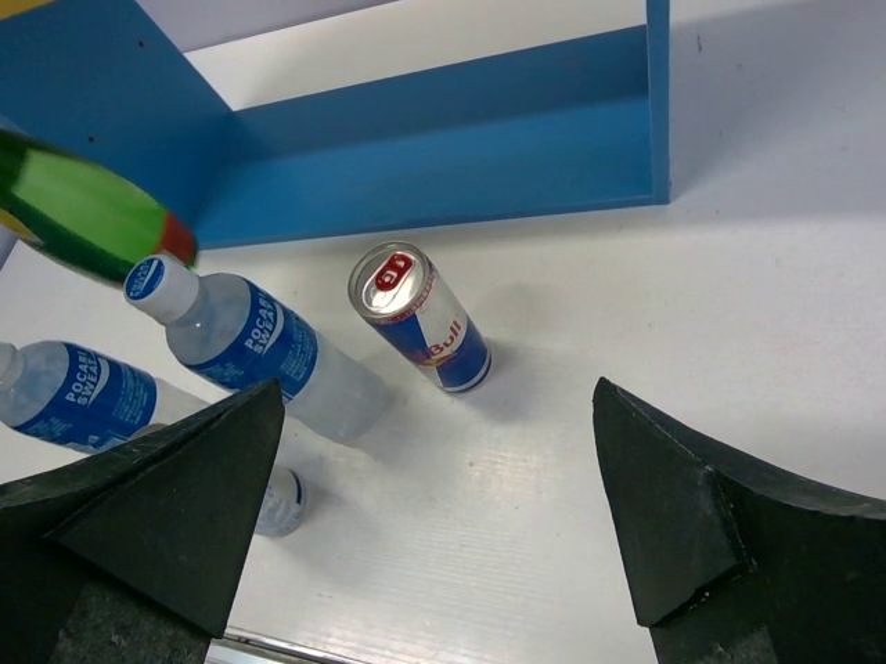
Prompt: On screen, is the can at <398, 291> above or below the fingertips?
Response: above

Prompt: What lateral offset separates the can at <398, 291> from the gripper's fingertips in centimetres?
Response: left 2.8

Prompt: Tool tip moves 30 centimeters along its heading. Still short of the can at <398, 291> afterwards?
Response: no

